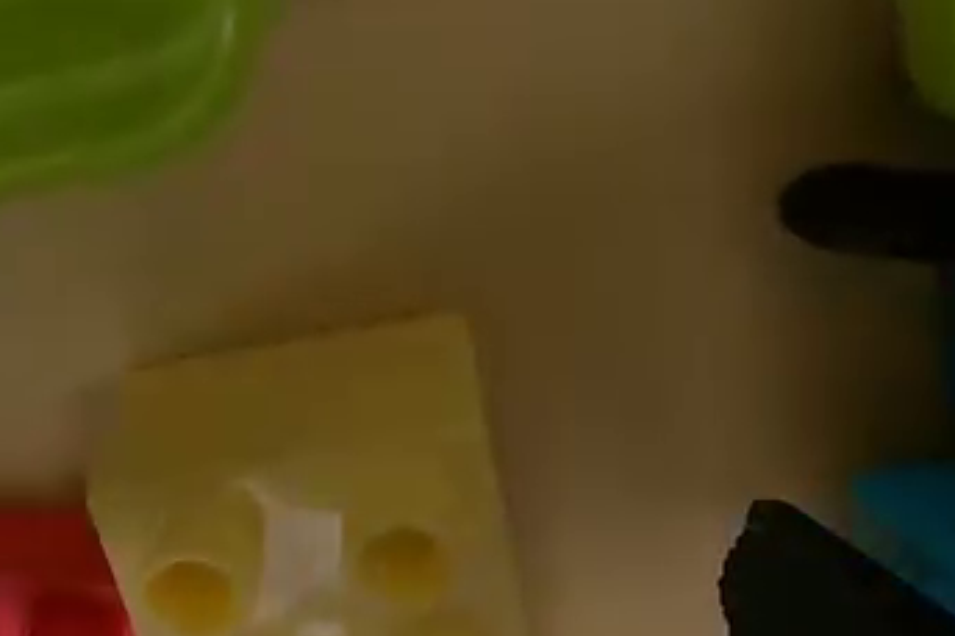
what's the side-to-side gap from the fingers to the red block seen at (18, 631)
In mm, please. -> 30 mm to the left, roughly.
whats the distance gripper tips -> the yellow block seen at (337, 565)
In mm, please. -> About 6 mm straight-line.
